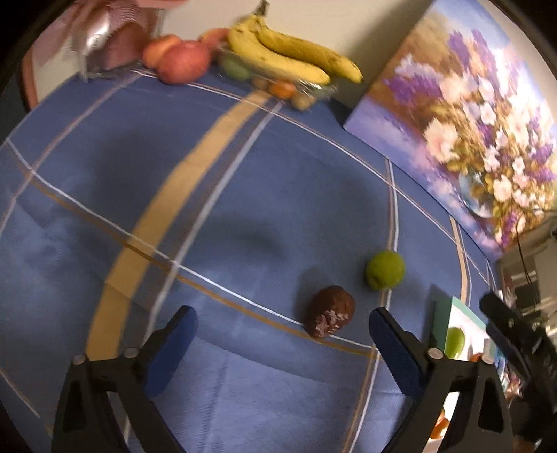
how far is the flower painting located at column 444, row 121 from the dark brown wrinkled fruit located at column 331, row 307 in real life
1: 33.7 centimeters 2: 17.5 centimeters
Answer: 1
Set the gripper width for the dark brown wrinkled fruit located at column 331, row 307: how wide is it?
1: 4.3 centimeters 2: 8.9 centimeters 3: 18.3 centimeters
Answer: 1
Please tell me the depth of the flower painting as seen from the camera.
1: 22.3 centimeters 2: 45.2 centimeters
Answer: 1
